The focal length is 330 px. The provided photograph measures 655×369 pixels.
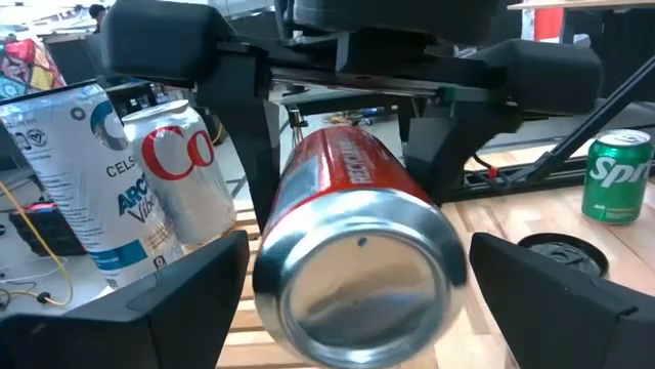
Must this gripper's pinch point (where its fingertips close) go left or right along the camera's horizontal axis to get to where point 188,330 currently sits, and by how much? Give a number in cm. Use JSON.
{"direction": "left", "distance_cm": 4.0}

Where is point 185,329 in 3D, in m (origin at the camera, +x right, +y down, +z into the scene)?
(-0.030, 0.030, 0.069)

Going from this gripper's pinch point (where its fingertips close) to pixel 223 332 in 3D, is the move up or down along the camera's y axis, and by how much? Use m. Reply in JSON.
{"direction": "down", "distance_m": 0.019}

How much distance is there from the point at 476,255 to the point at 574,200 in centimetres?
55.3

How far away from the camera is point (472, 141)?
0.443ft

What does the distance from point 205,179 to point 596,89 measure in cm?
26.7

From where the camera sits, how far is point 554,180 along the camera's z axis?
0.56 meters

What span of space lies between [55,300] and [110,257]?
7.468ft

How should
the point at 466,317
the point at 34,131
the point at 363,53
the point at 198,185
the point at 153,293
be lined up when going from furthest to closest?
the point at 466,317, the point at 198,185, the point at 34,131, the point at 363,53, the point at 153,293

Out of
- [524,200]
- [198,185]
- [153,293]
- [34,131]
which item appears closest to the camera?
[153,293]

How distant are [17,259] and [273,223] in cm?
326.0

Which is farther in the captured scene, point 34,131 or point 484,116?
point 34,131

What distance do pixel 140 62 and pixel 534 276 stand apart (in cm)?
13.1

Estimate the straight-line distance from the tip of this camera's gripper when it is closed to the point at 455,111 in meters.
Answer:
0.07

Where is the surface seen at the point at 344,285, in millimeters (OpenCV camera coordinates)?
(3, 24, 82)

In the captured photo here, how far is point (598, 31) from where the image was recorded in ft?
8.52

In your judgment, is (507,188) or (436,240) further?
(507,188)

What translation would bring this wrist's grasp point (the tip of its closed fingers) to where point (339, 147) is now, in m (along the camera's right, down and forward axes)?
(-0.007, -0.035, 0.019)

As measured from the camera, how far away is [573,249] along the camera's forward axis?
233mm

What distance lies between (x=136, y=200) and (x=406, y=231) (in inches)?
8.61

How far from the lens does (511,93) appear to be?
0.13m

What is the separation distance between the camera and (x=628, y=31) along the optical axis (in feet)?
7.99

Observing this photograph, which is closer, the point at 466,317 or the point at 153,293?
the point at 153,293

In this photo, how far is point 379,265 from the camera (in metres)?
0.08

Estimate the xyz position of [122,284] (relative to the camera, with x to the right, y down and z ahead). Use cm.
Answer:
(-15.4, 7.1, 24.3)

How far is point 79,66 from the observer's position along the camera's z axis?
12.418ft

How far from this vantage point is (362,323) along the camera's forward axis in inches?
3.35
